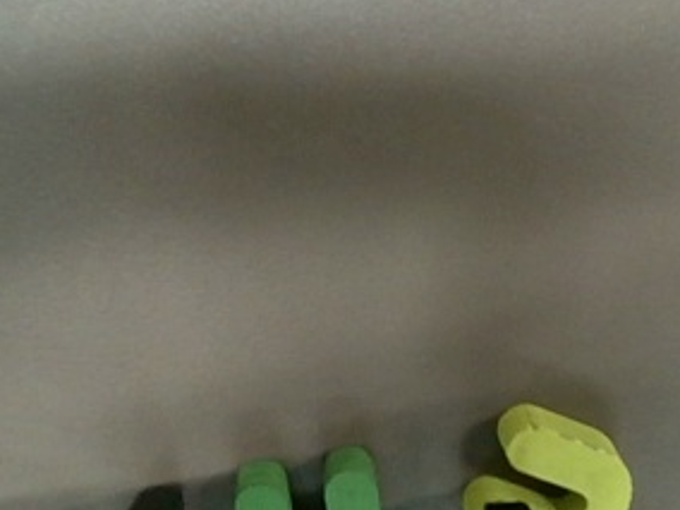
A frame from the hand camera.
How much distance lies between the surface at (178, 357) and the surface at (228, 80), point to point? 4.4 centimeters
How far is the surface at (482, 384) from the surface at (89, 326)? 6.2 centimeters
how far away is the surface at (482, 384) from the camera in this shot 15.1 centimeters
